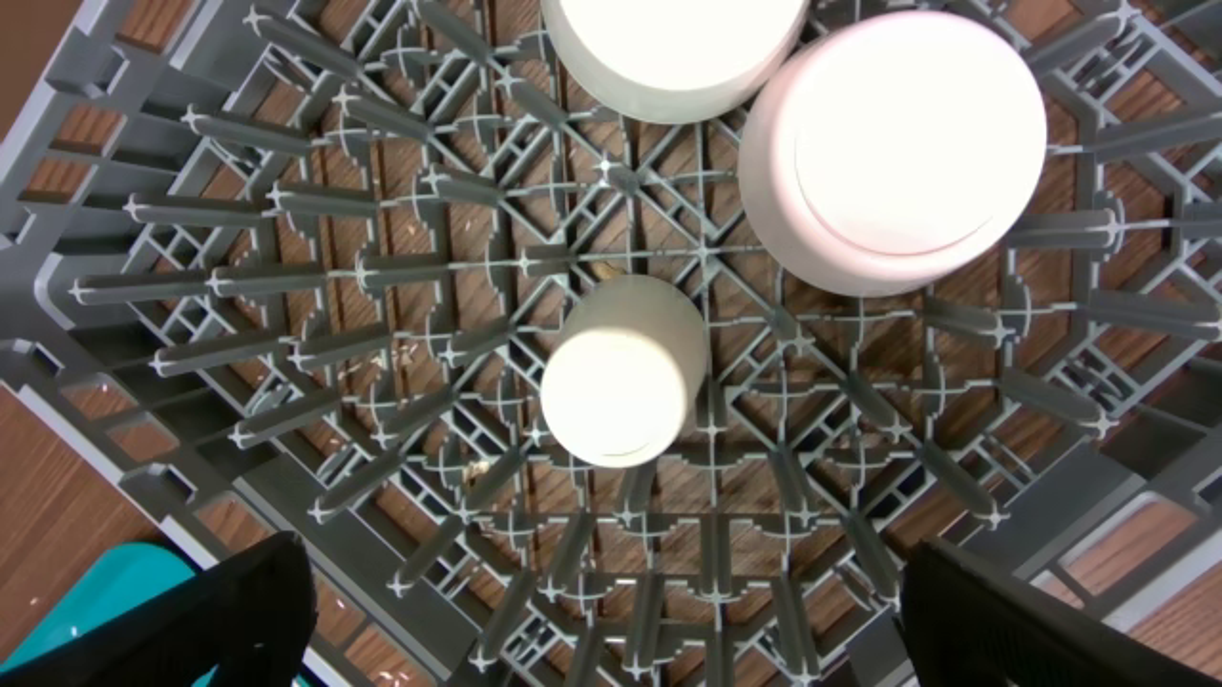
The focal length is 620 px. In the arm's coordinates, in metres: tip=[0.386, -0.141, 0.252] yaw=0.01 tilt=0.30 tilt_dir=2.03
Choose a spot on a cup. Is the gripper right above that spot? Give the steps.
Cup: pixel (892, 149)
Going straight down, the gripper lands at: (657, 375)
Error right in the picture ≈ 0.083 m
Error up in the picture ≈ 0.083 m
Picture right, in the arm's axes = (cos(yaw), sin(yaw)) = (cos(0.01), sin(0.01)) = (1.000, 0.010)
Picture up, in the arm's axes = (-sin(yaw), cos(yaw)) = (-0.010, 1.000)
Move = error right · picture right + error up · picture up = 0.083 · (1.000, 0.010) + 0.083 · (-0.010, 1.000) = (0.082, 0.084) m
Goal = tip + move = (0.386, -0.141) + (0.082, 0.084) = (0.468, -0.057) m
Length of the move = √(0.082² + 0.084²) = 0.117 m
Lined up (within 0.02 m)? 0.117 ≥ 0.02, so no
